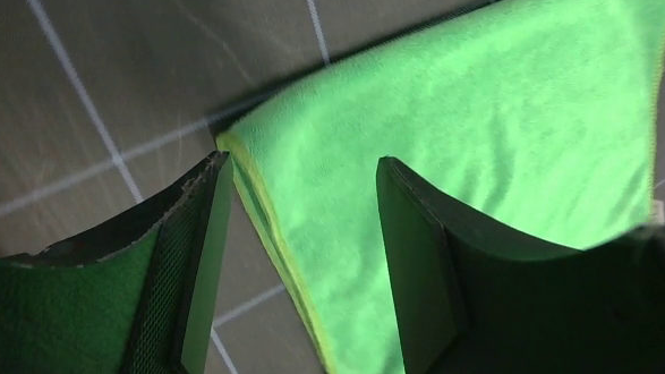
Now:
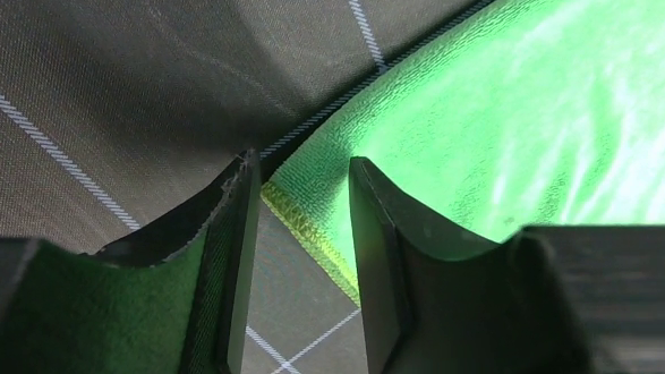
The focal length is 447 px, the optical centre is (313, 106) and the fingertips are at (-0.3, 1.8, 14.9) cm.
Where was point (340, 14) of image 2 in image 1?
[301, 15]
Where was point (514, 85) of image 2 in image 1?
[428, 102]
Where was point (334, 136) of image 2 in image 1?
[284, 108]
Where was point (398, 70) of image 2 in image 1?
[337, 68]
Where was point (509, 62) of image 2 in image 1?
[424, 81]
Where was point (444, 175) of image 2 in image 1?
[367, 165]
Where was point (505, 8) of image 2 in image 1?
[423, 36]
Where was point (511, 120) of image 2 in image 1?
[424, 132]
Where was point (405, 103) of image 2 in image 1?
[341, 93]
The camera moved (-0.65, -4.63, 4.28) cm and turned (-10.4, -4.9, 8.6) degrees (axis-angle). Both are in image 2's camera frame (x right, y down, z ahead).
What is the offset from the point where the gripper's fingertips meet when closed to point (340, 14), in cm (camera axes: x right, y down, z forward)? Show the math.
Match in image 1: (301, 15)
Lens distortion: small
Without the rotation = (301, 15) rotated by (10.4, 4.9, -8.6) degrees = (319, -73)
Parallax in y = -73 - 14 = -87 px
Pixels from centre = -73 - 106 = -179 px
Depth = (focal length * move down - pixels from centre * move ahead) / parallax = (447 * (-4.63) - (-179) * 4.28) / (-87) = (-2069.61 - (-766.12)) / (-87) = -1303.49 / (-87) = 15.0 cm
Right of the camera = (x - centre x) * depth / focal length = (340 - 313) * 15.0 / 447 = 0.9 cm
Down from the camera = (y - centre y) * depth / focal length = (14 - 106) * 15.0 / 447 = -3.1 cm
From the fingertips = (right, down, depth) - fingertips = (0.9, -3.1, 15.0) - (-0.3, 1.8, 14.9) = (1.2, -4.9, 0.1) cm
Between the fingers? no
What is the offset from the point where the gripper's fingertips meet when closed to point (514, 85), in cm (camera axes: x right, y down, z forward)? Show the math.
Match in image 1: (428, 102)
Lens distortion: small
Without the rotation = (428, 102) rotated by (10.4, 4.9, -8.6) degrees = (465, -2)
Parallax in y = -2 - 85 = -87 px
Pixels from centre = -2 - 106 = -108 px
Depth = (focal length * move down - pixels from centre * move ahead) / parallax = (447 * (-4.63) - (-108) * 4.28) / (-87) = (-2069.61 - (-462.24)) / (-87) = -1607.37 / (-87) = 18.5 cm
Right of the camera = (x - centre x) * depth / focal length = (514 - 313) * 18.5 / 447 = 8.3 cm
Down from the camera = (y - centre y) * depth / focal length = (85 - 106) * 18.5 / 447 = -0.9 cm
From the fingertips = (right, down, depth) - fingertips = (8.3, -0.9, 18.5) - (-0.3, 1.8, 14.9) = (8.6, -2.7, 3.6) cm
Between the fingers? no
